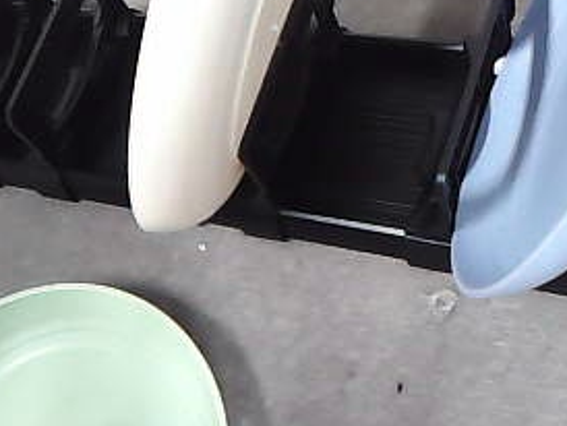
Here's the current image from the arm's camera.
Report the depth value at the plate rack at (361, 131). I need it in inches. 18.6 inches
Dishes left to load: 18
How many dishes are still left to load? 18 dishes
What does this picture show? A black rack holding a cream dish and a blue dish stands on a grey surface, with a pale green dish lying in front of it.
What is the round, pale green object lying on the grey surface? A plate or shallow bowl
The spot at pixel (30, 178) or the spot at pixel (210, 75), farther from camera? The spot at pixel (30, 178)
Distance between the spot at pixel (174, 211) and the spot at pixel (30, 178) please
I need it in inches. 7.1 inches
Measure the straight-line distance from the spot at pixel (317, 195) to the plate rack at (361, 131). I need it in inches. 1.6 inches
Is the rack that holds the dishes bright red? No, the rack is black.
